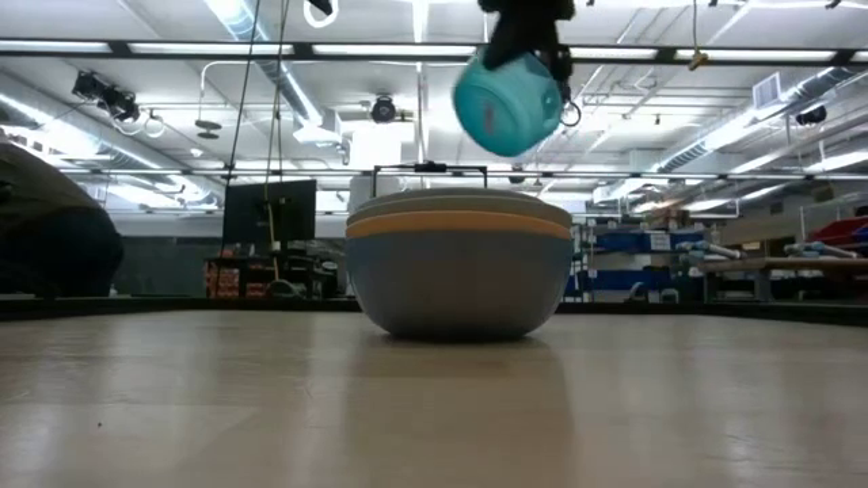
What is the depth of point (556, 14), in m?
0.443
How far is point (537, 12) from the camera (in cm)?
40.1
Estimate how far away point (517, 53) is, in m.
0.422
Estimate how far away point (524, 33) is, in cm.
40.9
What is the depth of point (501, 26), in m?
0.418
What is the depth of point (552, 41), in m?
0.434
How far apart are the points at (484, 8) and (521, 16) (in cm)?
9.2
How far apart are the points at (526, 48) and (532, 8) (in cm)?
3.4
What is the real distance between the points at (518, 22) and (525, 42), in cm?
2.1
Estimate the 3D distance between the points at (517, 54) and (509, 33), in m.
0.022
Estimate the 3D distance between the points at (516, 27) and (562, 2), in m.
0.061
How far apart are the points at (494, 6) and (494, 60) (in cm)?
11.2
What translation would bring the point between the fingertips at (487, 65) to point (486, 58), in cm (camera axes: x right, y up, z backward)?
-0.2, 0.5, 0.2
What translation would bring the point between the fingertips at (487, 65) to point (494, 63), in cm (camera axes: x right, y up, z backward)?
0.6, 0.0, 0.6
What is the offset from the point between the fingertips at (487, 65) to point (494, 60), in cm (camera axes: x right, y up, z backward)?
0.5, 0.2, 0.7
